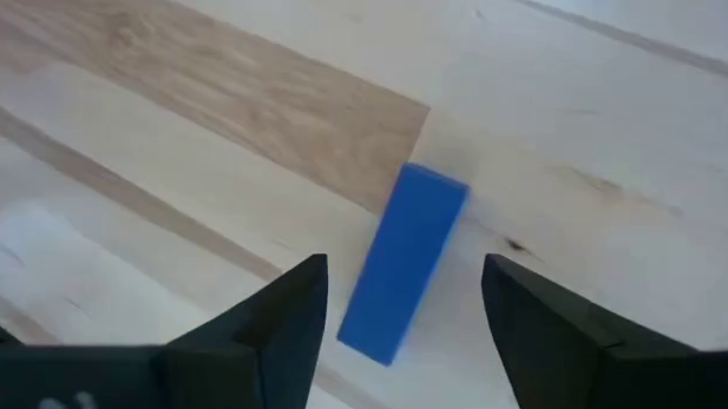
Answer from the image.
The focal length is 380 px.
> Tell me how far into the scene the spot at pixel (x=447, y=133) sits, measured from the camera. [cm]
13.7 cm.
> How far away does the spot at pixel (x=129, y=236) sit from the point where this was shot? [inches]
7.9 in.
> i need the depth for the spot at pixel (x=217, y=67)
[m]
0.165 m.
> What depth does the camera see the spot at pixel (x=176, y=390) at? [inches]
1.5 in.
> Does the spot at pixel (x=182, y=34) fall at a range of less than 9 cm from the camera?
No.
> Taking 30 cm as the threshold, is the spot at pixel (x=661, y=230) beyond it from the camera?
No.
